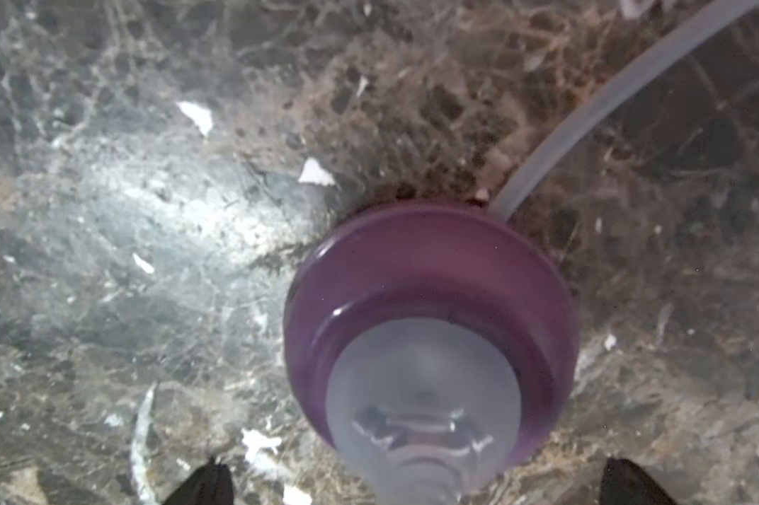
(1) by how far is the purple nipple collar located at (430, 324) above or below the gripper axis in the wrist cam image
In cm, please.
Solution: up 2.9
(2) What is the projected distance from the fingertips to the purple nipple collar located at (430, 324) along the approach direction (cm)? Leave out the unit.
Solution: 1.1
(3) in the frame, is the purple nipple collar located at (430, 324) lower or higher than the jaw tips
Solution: higher
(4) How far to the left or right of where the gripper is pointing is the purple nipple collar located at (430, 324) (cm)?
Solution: right 0.4
